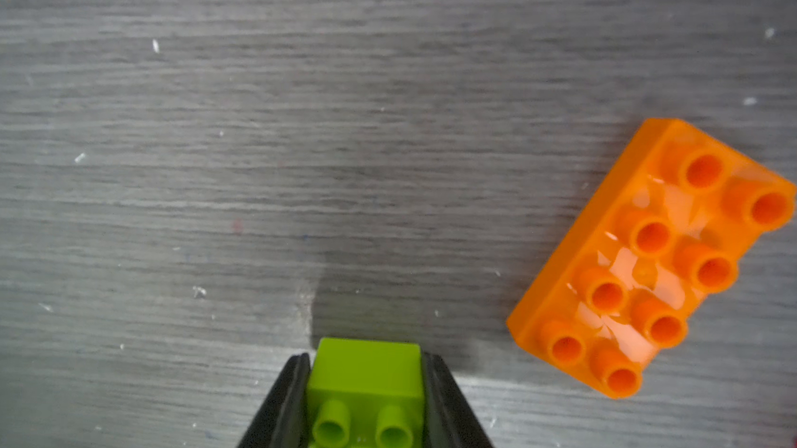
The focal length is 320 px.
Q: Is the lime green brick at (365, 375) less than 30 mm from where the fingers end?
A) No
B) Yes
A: B)
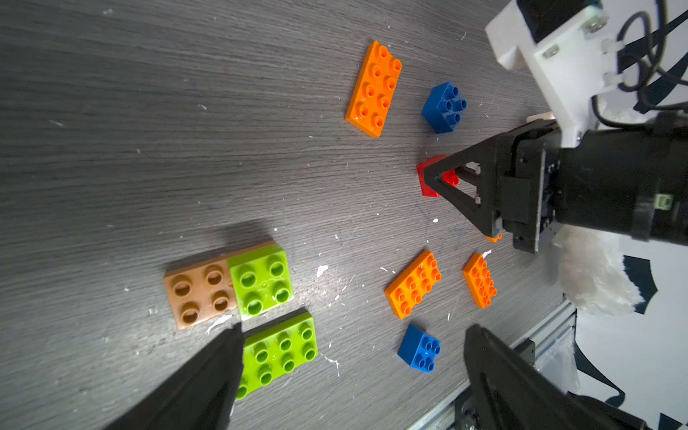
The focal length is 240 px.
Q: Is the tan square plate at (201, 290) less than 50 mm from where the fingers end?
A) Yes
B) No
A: B)
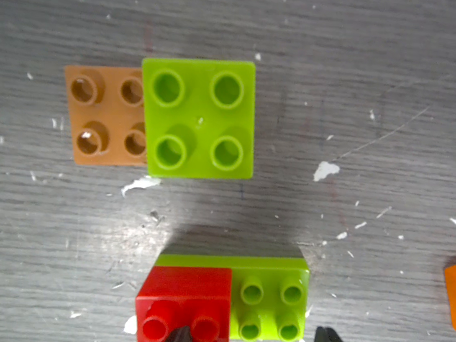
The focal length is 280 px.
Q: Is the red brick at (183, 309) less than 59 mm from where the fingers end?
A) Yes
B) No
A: A)
